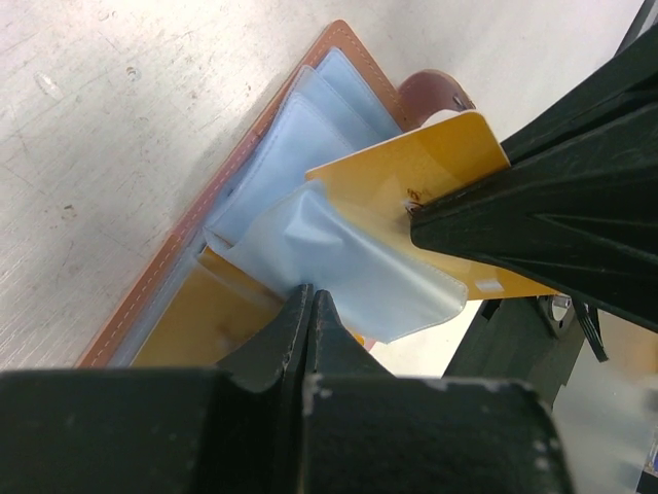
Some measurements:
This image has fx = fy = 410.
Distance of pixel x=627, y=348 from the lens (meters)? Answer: Depth: 0.437 m.
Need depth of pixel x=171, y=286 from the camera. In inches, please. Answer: 5.0 in from the camera.
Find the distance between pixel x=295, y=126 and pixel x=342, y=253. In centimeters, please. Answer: Approximately 4.7 cm.
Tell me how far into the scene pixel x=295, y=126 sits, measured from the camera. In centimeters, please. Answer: 13.9 cm, roughly.
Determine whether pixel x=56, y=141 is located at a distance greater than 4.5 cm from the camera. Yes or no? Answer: yes
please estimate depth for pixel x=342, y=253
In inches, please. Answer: 5.7 in, roughly.
